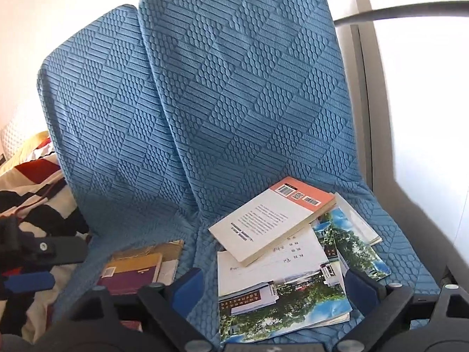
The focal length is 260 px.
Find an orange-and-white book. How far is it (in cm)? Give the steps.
Pixel: (291, 204)
Edges: (225, 248), (315, 188)
Span in pixels = √((315 - 225)² + (248 - 188)²) = 108 px
Actual span ≈ 19.6 cm
Depth = focal length × actual span / span in pixels = 260 × 19.6 / 108 = 47.2 cm
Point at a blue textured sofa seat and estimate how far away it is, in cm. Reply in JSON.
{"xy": [178, 107], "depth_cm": 41.5}
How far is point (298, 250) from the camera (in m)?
0.385
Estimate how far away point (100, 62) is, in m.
0.380
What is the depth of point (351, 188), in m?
0.479
